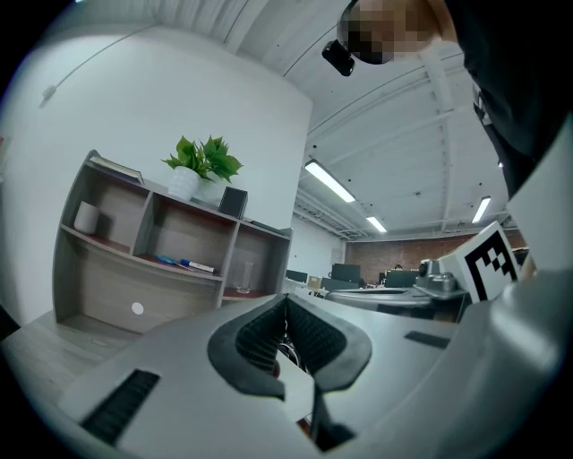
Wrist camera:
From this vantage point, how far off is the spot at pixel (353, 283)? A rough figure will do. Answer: The spot at pixel (353, 283) sits 2.2 m from the camera.
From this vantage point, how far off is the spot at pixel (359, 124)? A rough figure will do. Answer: The spot at pixel (359, 124) sits 1.3 m from the camera.
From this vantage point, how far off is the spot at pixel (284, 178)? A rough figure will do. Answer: The spot at pixel (284, 178) sits 0.8 m from the camera.
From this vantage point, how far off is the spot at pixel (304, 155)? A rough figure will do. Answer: The spot at pixel (304, 155) sits 2.1 m from the camera.
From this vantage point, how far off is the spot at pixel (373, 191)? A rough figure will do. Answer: The spot at pixel (373, 191) sits 2.5 m from the camera.
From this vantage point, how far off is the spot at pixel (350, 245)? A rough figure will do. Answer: The spot at pixel (350, 245) sits 5.1 m from the camera.
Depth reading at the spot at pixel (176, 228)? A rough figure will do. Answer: The camera's distance to the spot at pixel (176, 228) comes out to 0.4 m.
